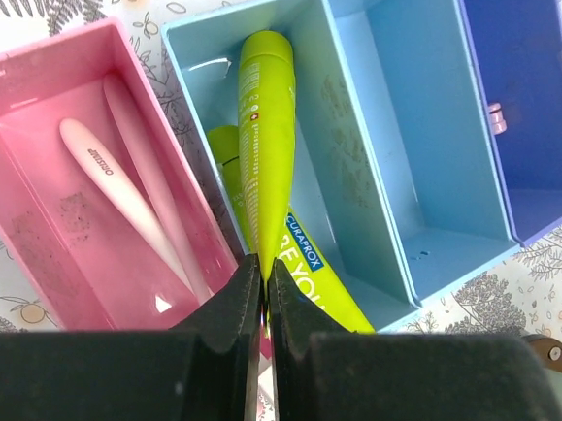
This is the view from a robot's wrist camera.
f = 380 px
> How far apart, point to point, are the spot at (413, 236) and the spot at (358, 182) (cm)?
10 centimeters
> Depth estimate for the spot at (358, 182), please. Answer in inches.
8 inches
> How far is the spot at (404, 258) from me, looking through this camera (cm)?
20 centimeters
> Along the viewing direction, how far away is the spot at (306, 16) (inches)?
7 inches
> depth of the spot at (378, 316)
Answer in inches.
8 inches
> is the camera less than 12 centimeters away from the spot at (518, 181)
No
